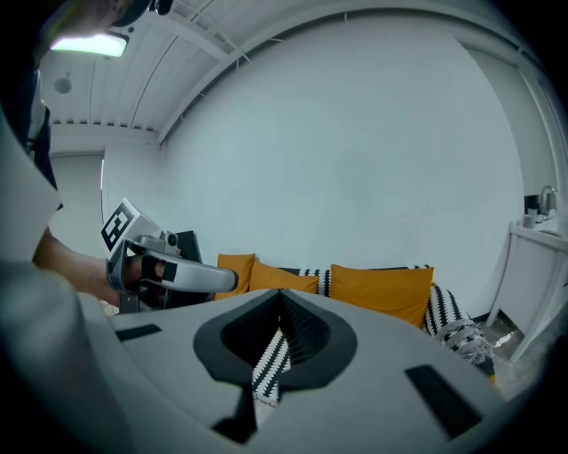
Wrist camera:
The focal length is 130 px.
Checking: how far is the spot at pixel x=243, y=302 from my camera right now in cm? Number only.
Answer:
8.1
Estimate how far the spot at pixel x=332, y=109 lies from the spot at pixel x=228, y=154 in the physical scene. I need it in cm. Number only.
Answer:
90.3
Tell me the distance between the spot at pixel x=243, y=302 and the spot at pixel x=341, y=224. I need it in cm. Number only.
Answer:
75.7
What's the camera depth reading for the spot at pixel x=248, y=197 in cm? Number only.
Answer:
103.2
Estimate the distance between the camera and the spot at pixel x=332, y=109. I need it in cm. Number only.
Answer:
64.4
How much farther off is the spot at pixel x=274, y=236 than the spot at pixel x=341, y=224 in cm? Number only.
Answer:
22.4
